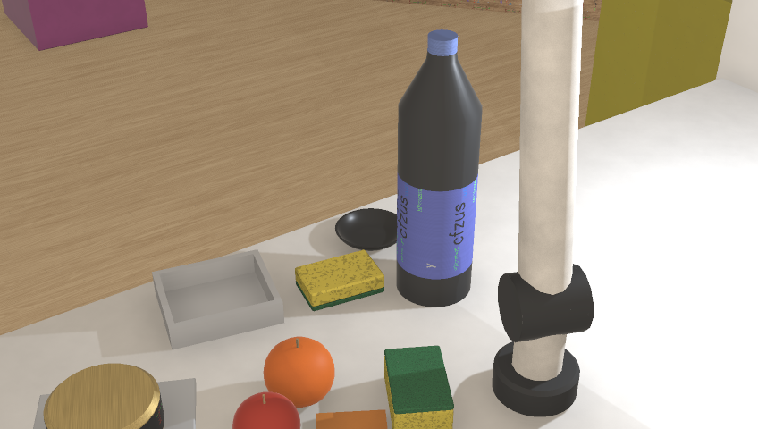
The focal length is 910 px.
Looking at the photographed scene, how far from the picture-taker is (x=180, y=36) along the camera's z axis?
13.032ft

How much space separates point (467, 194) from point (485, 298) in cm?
14.7

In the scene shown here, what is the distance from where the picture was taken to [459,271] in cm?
102.7

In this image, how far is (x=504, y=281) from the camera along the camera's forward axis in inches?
34.18

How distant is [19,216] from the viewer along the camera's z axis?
2.76 meters

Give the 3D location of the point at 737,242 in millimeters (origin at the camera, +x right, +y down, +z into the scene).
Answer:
(453, 36, 1152)

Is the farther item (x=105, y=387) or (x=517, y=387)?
(x=517, y=387)

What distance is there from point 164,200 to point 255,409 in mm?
2097

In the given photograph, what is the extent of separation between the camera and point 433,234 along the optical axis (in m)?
0.99

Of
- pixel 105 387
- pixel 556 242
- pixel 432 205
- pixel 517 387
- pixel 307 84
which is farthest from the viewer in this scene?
pixel 307 84

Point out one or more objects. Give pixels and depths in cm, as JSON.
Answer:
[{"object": "sponge", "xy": [339, 280], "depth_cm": 104.6}, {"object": "bottle", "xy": [437, 178], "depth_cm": 95.1}]

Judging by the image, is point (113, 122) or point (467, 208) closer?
point (467, 208)

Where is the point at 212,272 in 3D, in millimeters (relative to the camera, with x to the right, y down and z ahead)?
(-196, 68, 1074)

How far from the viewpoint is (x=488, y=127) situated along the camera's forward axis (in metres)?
3.25

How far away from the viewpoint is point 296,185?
291.5 centimetres

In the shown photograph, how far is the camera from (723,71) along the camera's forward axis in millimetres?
1563

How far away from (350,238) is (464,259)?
18.6 cm

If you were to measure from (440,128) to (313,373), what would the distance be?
0.27m
